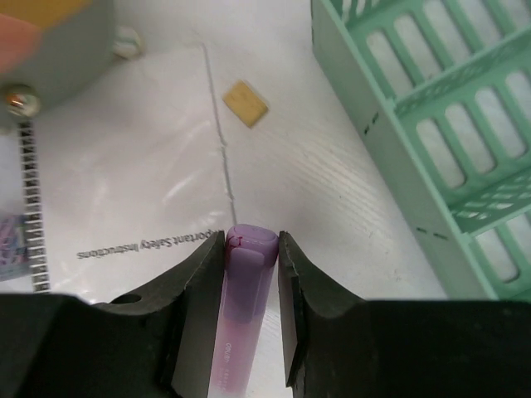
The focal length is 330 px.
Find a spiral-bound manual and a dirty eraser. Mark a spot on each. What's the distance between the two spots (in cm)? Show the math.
Spiral-bound manual: at (126, 188), depth ~ 28.4 cm
Dirty eraser: at (242, 101), depth ~ 26.1 cm
Difference across the image ~ 12.4 cm
Depth difference = 28.4 - 26.1 = 2.3 cm
Distance = sqrt(difference across the image**2 + depth difference**2) = sqrt(12.4**2 + 2.3**2) = 12.6 cm
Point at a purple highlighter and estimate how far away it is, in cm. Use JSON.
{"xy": [251, 246], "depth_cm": 13.4}
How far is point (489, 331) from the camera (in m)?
0.032
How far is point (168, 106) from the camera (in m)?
0.278
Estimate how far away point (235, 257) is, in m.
0.135
